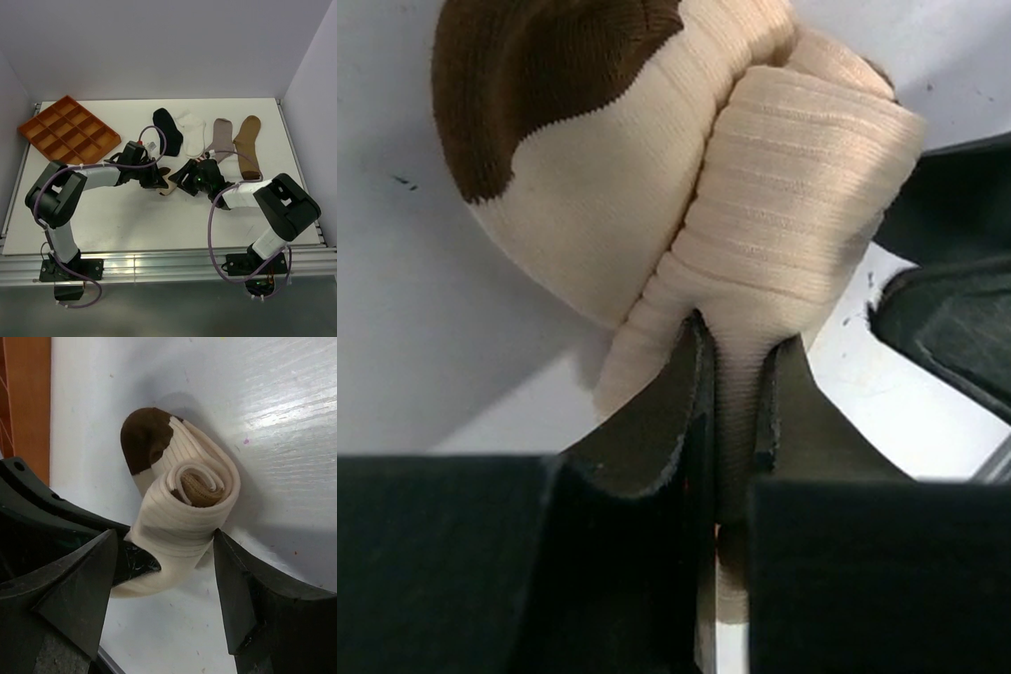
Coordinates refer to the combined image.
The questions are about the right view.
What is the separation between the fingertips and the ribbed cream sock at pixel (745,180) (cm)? 3.6
